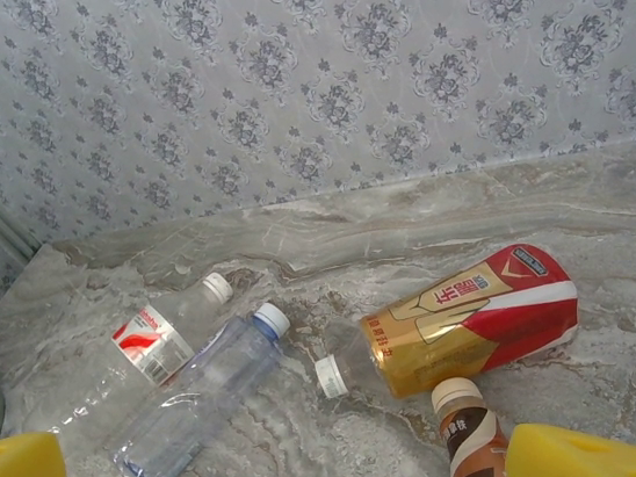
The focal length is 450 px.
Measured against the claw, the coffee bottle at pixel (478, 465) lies right.
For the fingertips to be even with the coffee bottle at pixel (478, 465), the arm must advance 113mm.
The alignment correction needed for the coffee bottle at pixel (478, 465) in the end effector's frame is 110mm right and 130mm down.
